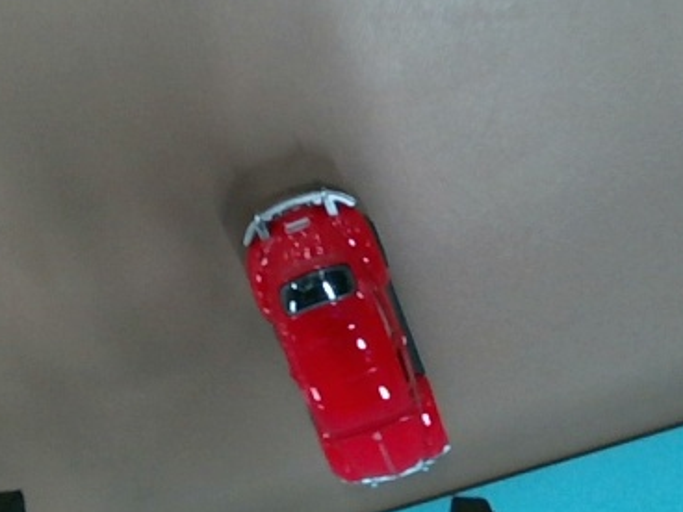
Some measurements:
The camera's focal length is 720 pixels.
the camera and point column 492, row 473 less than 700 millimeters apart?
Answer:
Yes.
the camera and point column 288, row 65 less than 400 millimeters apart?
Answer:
Yes.
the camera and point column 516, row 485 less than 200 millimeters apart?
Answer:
No.
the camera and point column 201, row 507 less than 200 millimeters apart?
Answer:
No.
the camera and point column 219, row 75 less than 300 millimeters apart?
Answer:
Yes.
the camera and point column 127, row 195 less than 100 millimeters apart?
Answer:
No.
